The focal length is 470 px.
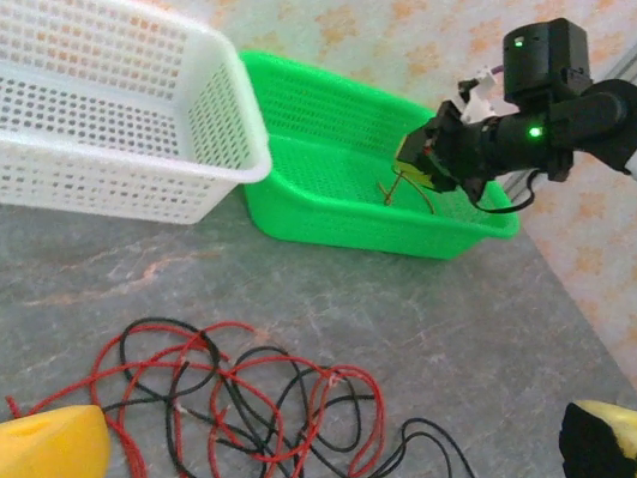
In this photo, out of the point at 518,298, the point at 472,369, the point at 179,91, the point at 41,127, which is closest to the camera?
the point at 41,127

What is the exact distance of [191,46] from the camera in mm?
545

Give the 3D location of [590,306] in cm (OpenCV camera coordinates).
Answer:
(46.0, 11.4, 78.1)

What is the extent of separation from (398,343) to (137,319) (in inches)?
10.39

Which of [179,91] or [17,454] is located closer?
[17,454]

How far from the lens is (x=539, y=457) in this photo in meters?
0.479

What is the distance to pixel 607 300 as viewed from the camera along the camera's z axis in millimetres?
760

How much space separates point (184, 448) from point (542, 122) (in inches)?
15.48

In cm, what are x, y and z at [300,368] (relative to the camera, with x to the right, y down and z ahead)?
(-1.6, 11.7, 42.2)

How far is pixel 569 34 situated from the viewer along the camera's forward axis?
404 millimetres

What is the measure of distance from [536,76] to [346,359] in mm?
308

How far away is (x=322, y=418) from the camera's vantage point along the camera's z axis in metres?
0.362

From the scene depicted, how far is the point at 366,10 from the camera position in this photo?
0.589m

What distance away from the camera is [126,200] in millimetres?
404

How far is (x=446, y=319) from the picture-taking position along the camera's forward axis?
56.2cm

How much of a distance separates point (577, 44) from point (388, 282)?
0.303 meters

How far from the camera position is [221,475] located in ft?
1.076

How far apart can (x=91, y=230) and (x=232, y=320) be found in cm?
14.7

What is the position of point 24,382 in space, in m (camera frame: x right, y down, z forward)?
(-0.196, 0.096, 0.312)

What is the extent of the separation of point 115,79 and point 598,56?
27.90 inches

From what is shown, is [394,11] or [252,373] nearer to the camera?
[252,373]

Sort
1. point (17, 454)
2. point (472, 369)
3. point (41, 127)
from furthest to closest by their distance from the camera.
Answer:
point (472, 369)
point (41, 127)
point (17, 454)

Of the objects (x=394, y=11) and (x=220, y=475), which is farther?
(x=394, y=11)
